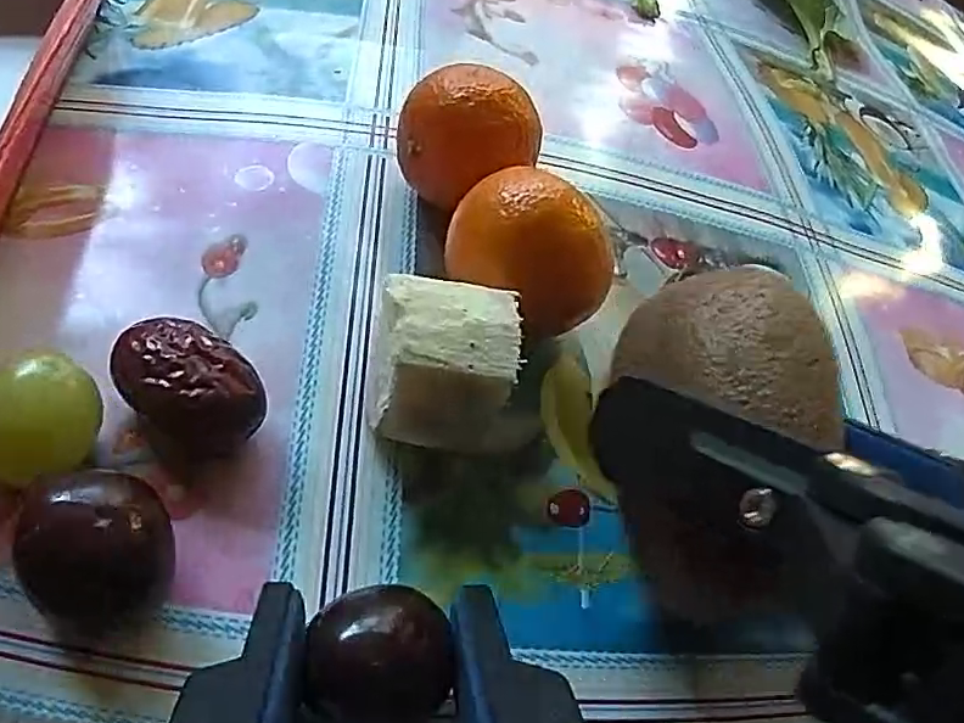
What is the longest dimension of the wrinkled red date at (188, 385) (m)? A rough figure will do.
around 0.03 meters
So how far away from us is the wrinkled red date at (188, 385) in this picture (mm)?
That's 126 millimeters.
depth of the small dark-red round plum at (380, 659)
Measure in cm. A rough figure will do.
It's about 10 centimeters away.
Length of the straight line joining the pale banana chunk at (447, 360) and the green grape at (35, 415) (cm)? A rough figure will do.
They're about 7 centimeters apart.
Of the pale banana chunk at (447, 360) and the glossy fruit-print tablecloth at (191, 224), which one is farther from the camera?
The glossy fruit-print tablecloth lies farther out.
